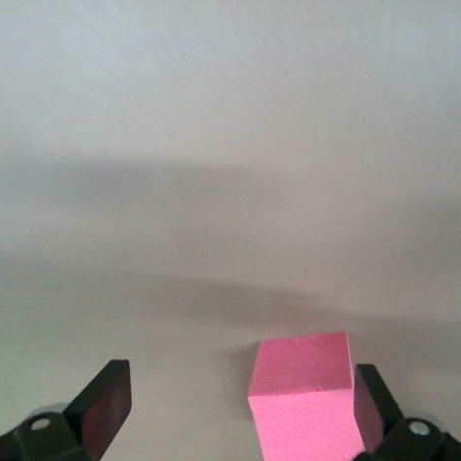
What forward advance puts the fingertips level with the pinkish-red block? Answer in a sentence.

That'd be 42 millimetres.

